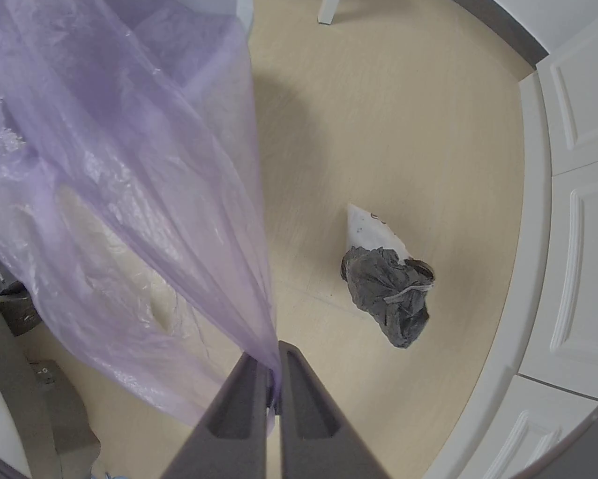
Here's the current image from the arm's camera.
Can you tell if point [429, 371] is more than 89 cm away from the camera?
no

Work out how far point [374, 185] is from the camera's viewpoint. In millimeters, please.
378 mm

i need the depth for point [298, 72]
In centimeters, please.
36.8 cm

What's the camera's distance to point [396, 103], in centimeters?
40.4 cm

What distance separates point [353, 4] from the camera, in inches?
16.3 in

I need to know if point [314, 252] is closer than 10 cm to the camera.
no

